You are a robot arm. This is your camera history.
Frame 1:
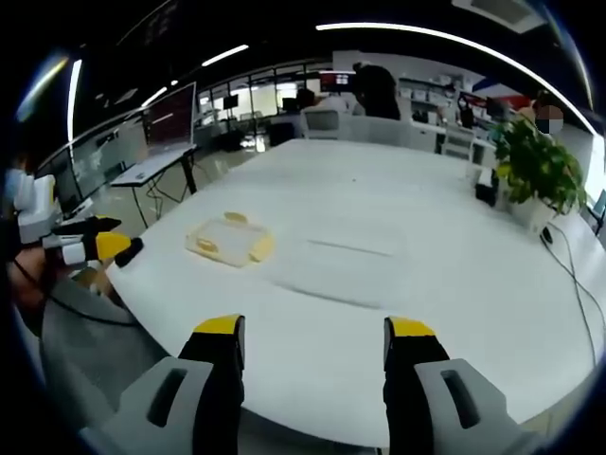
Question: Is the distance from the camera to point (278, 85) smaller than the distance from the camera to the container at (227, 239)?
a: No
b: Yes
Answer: a

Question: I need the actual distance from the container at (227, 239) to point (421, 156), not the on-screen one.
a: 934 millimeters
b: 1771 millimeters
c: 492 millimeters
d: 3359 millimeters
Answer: a

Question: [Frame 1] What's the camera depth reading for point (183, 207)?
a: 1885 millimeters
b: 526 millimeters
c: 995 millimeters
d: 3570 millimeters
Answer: b

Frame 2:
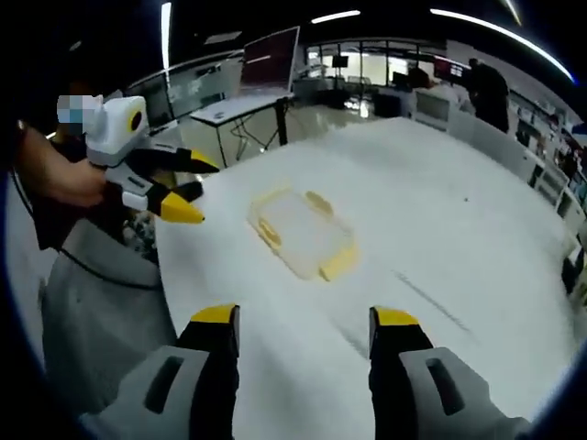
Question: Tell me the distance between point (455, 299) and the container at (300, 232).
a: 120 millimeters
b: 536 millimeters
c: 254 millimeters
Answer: c

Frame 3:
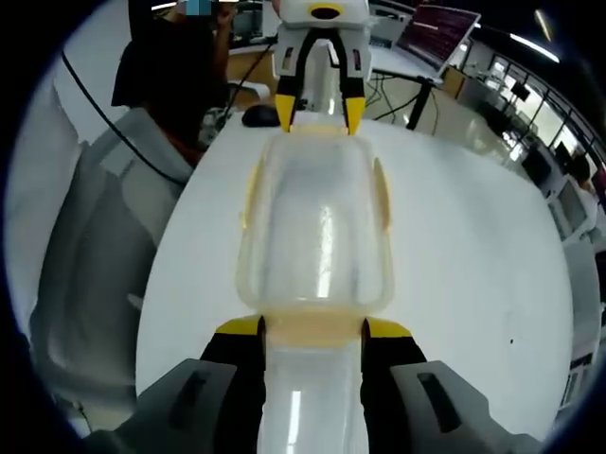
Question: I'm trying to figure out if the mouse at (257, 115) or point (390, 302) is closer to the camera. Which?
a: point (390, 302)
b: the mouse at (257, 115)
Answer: a

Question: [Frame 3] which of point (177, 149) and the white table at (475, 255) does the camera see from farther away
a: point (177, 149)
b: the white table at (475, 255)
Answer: a

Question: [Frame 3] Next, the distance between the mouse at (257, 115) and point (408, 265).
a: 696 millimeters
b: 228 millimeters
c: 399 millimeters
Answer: c

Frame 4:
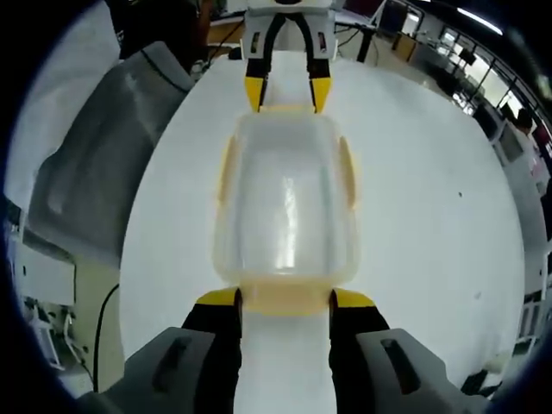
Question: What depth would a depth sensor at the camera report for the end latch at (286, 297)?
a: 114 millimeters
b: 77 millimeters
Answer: a

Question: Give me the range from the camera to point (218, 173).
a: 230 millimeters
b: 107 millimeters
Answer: a

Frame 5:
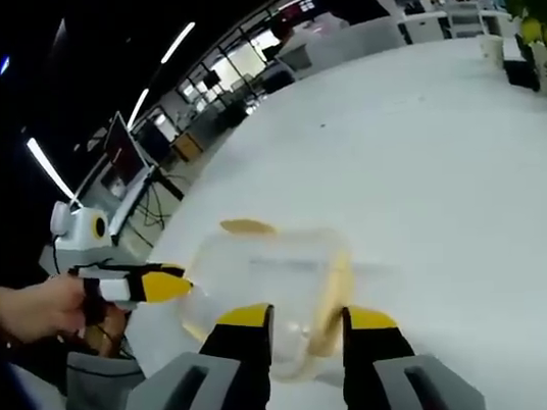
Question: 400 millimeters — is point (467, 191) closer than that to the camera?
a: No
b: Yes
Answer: b

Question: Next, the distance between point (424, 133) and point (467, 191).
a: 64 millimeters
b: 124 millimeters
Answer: b

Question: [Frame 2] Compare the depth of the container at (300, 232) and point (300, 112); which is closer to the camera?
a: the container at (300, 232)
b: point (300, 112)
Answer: a

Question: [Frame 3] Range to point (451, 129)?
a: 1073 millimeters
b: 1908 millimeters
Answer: b

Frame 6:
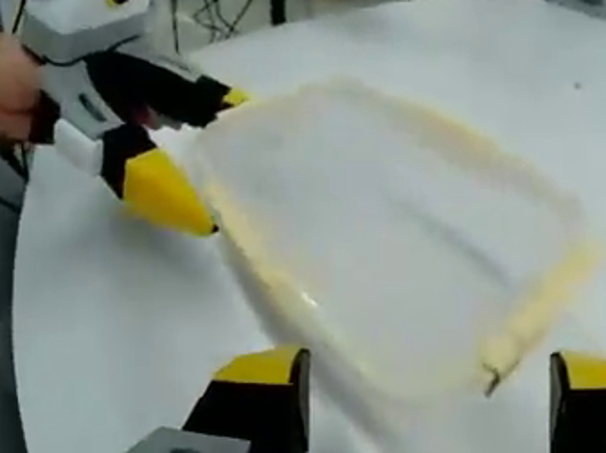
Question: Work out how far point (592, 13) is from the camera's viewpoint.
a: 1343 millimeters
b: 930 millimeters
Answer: a

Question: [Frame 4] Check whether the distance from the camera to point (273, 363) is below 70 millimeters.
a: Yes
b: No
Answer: b

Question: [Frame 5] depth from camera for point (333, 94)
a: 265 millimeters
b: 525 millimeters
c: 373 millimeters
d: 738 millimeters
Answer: b

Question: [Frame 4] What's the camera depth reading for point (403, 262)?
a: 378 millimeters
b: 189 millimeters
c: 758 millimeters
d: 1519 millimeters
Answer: b

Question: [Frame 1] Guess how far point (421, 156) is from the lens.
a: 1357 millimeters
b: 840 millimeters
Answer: b

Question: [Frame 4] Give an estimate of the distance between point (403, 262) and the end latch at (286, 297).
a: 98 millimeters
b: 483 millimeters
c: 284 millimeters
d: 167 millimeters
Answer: d

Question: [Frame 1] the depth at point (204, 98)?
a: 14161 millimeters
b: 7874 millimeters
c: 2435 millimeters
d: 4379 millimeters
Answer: d

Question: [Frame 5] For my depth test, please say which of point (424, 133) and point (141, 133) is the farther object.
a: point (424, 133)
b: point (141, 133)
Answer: b

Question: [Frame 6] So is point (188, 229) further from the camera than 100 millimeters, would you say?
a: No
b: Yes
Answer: b

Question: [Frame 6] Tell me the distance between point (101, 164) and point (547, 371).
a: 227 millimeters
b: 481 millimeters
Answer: a

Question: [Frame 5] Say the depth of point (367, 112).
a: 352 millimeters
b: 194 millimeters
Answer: a

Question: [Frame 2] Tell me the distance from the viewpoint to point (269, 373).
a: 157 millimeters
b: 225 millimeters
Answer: a

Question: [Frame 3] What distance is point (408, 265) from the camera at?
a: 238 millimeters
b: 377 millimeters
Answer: a

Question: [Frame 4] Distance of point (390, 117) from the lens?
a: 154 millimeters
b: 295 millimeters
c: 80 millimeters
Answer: b

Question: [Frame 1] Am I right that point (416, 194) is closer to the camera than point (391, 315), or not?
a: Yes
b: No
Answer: b

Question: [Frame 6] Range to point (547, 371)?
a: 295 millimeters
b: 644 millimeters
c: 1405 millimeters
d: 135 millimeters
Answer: d

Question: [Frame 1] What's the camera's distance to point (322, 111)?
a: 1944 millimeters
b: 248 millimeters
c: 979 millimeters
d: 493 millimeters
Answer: a

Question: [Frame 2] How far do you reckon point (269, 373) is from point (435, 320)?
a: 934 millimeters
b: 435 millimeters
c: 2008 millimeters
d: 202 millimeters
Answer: d

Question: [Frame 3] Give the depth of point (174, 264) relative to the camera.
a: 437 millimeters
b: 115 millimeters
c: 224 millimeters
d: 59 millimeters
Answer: c

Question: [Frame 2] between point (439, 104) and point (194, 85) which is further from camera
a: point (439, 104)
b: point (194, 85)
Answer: b

